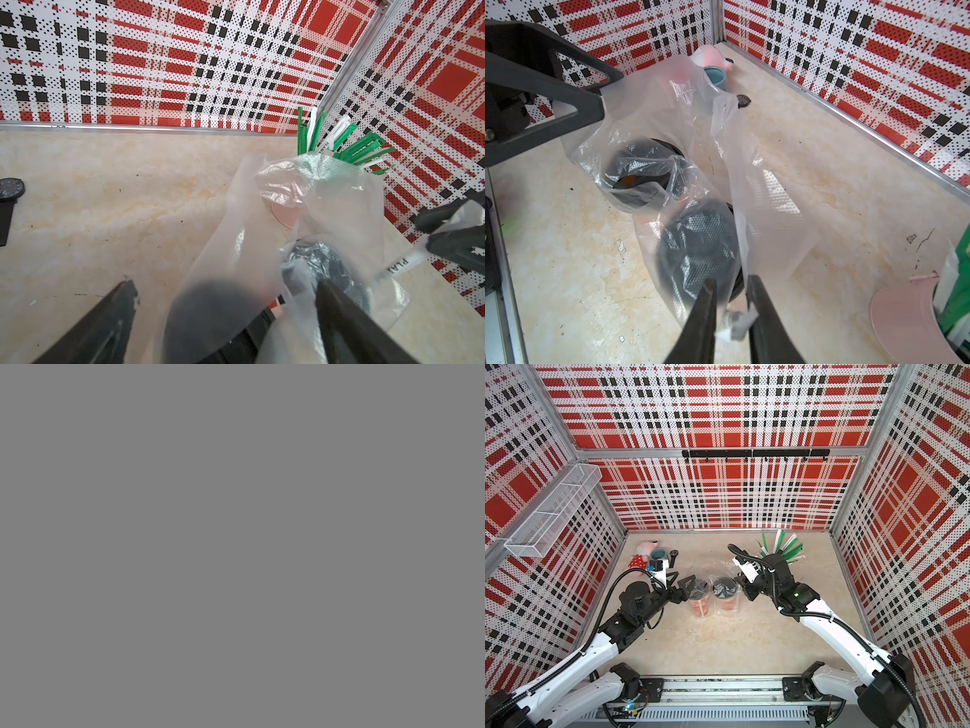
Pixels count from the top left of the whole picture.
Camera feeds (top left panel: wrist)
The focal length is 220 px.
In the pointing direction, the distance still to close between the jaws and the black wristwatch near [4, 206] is 20cm.
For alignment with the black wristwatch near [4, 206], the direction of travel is left.
